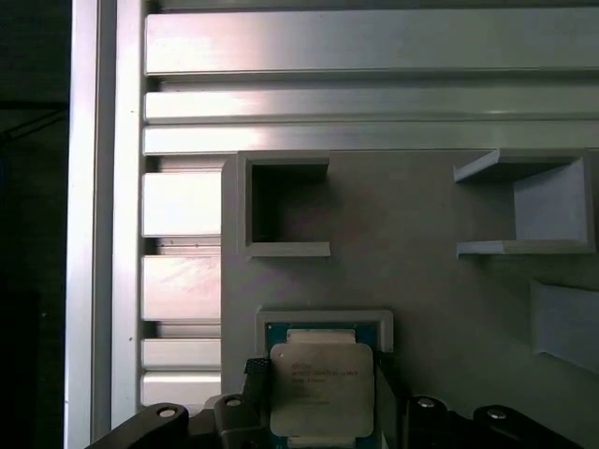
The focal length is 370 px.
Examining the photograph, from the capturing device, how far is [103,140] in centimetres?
18.3

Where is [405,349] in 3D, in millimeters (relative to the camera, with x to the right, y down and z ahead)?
(49, 55, 168)

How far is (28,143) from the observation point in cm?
105.2

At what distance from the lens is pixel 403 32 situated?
0.595ft

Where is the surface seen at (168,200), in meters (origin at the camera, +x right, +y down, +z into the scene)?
(-0.063, -0.013, 0.180)

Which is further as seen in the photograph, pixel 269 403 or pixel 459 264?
pixel 459 264

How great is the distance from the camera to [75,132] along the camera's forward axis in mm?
182

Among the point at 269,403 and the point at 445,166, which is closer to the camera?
the point at 269,403

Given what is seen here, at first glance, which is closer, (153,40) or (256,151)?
(256,151)

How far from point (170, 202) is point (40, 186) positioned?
1.098 metres

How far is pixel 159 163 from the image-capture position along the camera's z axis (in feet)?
0.603

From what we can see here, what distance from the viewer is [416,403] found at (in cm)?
11.3

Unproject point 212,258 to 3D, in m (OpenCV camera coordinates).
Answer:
(-0.041, 0.015, 0.179)

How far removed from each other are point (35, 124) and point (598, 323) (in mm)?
1172

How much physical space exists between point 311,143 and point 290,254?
70mm

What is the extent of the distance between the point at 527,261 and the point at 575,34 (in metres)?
0.115

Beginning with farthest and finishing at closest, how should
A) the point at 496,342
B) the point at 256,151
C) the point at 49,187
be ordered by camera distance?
the point at 49,187, the point at 496,342, the point at 256,151

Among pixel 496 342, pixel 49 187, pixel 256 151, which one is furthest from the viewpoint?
pixel 49 187

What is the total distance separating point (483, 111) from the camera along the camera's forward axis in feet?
0.588

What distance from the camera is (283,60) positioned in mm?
182

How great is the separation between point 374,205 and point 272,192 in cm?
4.8

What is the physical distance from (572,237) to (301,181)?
0.107 metres

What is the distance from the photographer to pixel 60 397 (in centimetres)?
100.5
